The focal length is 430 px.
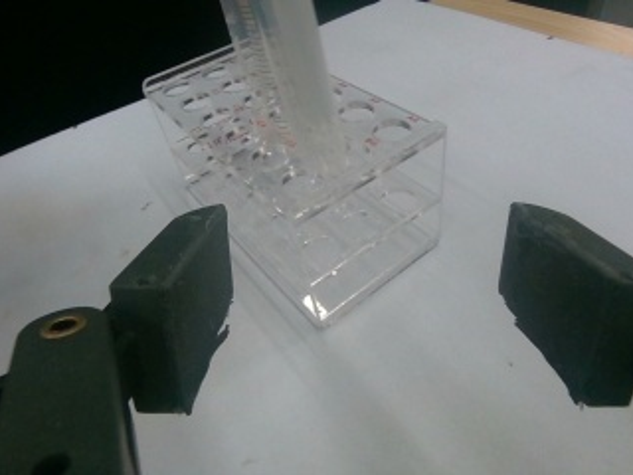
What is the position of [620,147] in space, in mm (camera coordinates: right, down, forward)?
(189, -56, 257)

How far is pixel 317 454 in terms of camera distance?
6.43 inches

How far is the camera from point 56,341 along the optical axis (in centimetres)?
6.5

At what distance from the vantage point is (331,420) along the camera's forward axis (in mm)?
171

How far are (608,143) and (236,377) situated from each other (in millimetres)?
259

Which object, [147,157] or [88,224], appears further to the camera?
[147,157]

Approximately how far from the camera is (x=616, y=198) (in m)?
0.228

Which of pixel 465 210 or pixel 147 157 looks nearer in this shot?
pixel 465 210

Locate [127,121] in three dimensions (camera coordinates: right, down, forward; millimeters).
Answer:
(-159, -97, 368)

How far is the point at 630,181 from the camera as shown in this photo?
0.236m

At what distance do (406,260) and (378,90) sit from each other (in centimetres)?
18.3

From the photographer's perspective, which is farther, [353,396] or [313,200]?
[353,396]

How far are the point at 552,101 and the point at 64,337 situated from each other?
0.334 m

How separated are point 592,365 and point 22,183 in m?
0.370

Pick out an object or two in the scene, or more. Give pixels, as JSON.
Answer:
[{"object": "clear acrylic rack", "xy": [313, 202]}]

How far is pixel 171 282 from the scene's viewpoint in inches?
2.81

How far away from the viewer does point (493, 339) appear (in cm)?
18.4

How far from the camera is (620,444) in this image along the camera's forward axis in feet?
0.487
